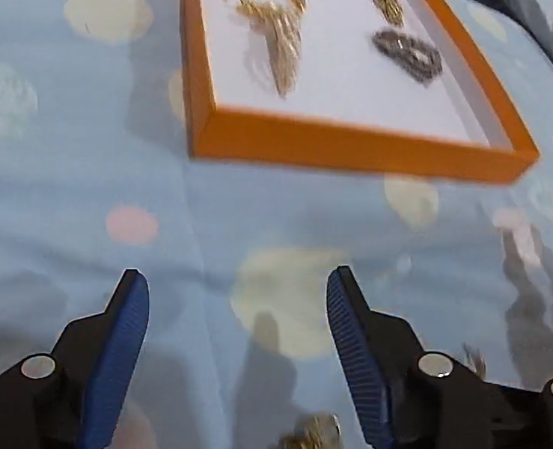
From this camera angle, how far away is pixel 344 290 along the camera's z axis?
110mm

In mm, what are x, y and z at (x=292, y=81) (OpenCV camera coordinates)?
(9, -76, 240)

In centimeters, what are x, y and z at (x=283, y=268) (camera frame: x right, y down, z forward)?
(0.3, 1.8, 18.4)

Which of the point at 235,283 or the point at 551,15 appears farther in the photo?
the point at 551,15

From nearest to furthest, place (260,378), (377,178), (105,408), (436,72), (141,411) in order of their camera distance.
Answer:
1. (105,408)
2. (141,411)
3. (260,378)
4. (377,178)
5. (436,72)

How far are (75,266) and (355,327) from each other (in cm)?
10.4

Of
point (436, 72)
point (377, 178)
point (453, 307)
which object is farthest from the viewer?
point (436, 72)

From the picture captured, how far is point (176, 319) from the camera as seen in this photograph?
0.160m

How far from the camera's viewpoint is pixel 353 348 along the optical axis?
0.099 metres

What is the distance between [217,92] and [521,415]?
0.193 metres

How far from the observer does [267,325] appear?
0.172 meters

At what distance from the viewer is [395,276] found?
0.202m

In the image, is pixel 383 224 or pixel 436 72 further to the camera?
pixel 436 72

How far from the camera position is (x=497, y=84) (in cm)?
28.0

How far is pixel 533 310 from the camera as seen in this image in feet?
0.743

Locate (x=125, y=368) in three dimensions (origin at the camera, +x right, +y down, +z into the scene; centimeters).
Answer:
(-3.2, 3.2, 9.3)

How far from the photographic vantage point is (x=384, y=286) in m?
0.198

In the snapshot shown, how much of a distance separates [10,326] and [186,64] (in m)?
0.148

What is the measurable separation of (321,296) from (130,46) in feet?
0.503

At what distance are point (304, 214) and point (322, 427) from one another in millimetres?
91

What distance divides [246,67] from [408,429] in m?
0.206

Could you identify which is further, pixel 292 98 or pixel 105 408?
pixel 292 98

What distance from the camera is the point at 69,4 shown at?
0.212m
